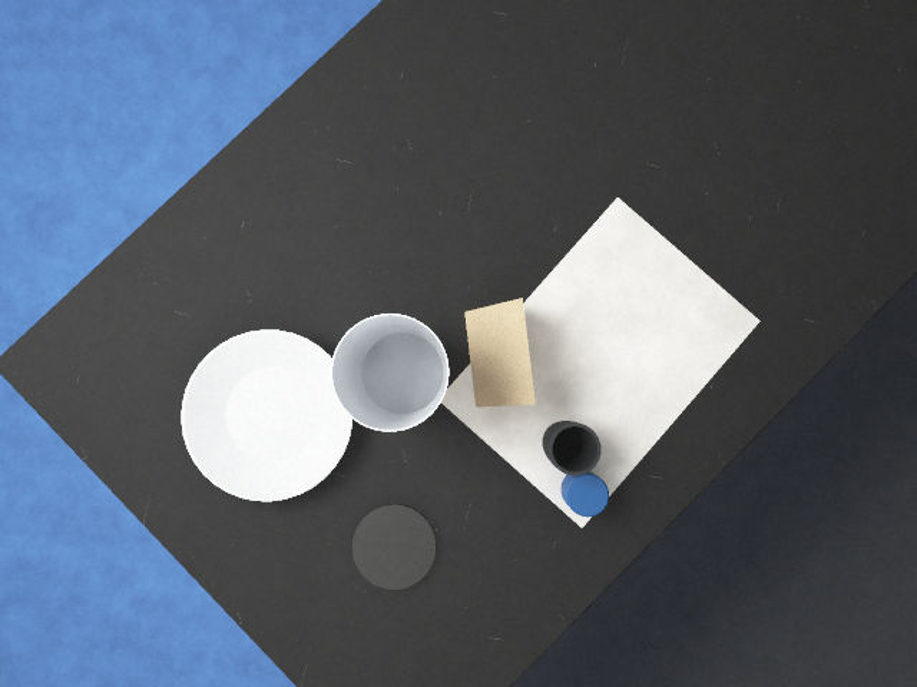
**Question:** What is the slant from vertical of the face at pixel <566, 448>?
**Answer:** about 90 deg

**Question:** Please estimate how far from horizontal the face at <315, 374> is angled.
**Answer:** about 29 deg

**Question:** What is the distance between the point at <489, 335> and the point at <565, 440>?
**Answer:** about 14.1 centimetres

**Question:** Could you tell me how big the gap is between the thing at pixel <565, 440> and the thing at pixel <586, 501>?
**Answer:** about 0.6 centimetres

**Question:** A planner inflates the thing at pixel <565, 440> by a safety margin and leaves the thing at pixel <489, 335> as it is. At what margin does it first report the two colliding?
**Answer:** about 3.4 centimetres

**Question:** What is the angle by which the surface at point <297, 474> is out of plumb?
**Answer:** about 58 deg

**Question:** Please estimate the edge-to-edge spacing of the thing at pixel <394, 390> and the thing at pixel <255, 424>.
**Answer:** about 0.9 centimetres

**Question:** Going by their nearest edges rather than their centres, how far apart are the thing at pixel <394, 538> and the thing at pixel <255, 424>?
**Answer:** about 6.2 centimetres

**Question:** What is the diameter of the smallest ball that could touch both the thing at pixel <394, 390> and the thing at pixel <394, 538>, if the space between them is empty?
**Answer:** about 9.4 centimetres

